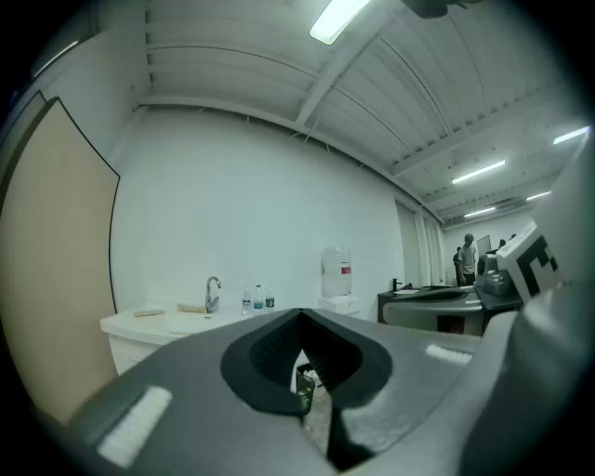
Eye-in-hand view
<question>The faucet at (211, 305) or pixel (271, 191): which one is farther away from the camera? Format: JSON</question>
<answer>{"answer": "pixel (271, 191)"}</answer>
<question>Find the depth of pixel (334, 173). (in metres) Format: JSON</question>
<answer>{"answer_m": 1.62}</answer>
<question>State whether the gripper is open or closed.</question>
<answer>Slightly open</answer>
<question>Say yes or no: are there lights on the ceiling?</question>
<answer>Yes</answer>
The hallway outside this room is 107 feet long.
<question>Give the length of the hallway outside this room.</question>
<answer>The hallway outside this room is 107 feet long.</answer>
<question>Looking at this photo, what's the depth of pixel (362, 288)? (in metres) Format: JSON</question>
<answer>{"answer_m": 1.50}</answer>
<question>What's the depth of pixel (395, 278) in this frame? (in metres) Format: JSON</question>
<answer>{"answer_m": 1.76}</answer>
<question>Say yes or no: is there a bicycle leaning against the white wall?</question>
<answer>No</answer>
